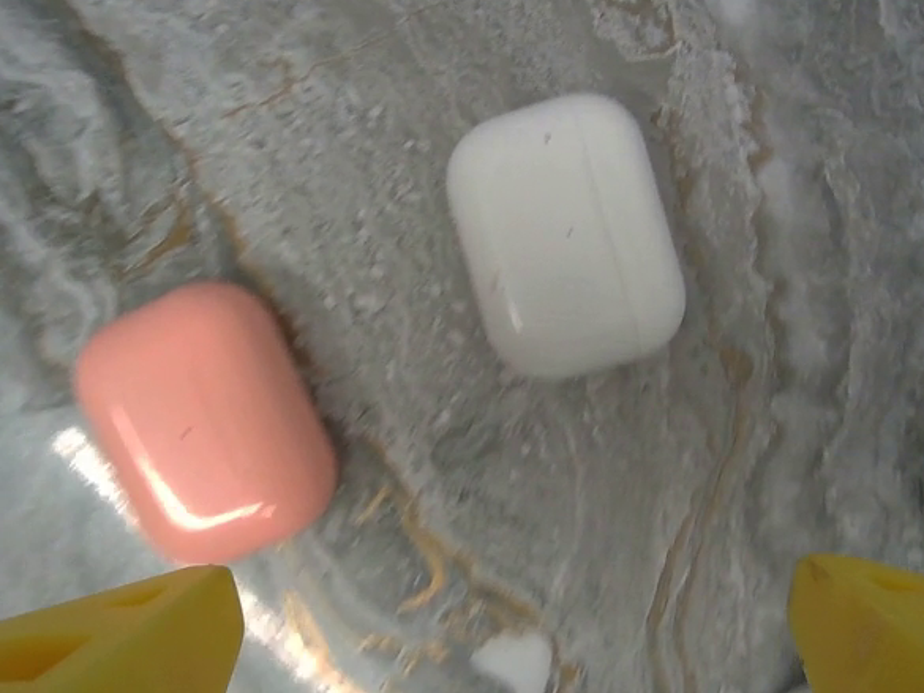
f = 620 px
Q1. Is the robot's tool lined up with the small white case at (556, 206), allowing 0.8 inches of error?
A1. No.

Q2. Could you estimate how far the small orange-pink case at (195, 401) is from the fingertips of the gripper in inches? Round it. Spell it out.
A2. Three inches.

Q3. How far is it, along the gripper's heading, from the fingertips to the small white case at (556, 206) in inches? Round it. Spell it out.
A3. Two inches.

